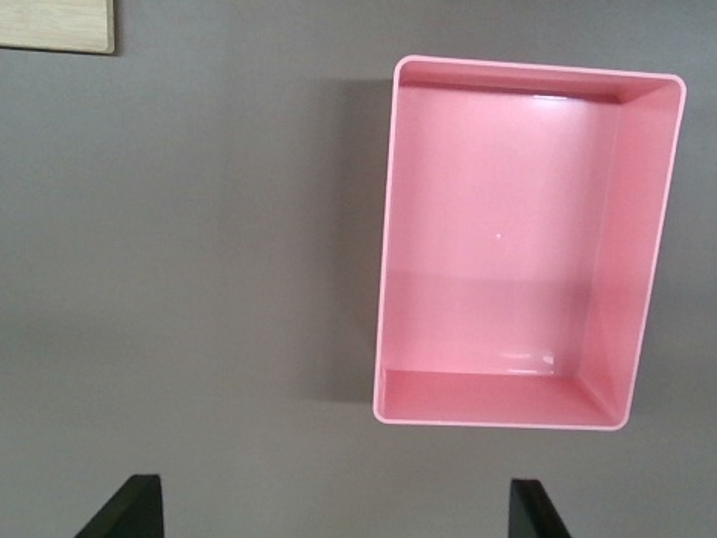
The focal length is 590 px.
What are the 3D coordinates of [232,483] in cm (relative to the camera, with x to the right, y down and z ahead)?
(-14.1, 24.2, 66.6)

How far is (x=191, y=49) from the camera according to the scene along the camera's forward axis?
0.558m

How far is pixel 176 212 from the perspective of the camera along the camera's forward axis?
1.947ft

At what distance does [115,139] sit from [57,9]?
0.121 metres

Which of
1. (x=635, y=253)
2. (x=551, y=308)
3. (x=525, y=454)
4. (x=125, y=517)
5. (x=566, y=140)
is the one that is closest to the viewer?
(x=125, y=517)

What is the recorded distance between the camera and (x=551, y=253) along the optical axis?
1.981 ft

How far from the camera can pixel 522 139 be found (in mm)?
578

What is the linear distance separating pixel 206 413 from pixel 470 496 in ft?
1.027

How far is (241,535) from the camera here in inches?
26.84

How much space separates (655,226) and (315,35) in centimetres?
35.4

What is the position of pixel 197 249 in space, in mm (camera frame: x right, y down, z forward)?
(-162, -20, 602)

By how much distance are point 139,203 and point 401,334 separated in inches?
11.67

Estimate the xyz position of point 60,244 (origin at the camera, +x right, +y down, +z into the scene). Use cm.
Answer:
(-29.8, -2.4, 60.0)

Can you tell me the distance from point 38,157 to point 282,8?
276mm

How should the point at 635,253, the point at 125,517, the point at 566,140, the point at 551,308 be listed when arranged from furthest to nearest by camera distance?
the point at 551,308, the point at 566,140, the point at 635,253, the point at 125,517

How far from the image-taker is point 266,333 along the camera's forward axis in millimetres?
624

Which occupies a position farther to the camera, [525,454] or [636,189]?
[525,454]

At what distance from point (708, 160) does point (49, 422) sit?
74.6 cm

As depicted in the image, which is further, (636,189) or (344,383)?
(344,383)

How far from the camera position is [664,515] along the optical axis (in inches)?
26.76

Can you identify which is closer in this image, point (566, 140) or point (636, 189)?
point (636, 189)

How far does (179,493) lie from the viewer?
0.668m

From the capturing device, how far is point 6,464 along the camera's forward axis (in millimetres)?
657
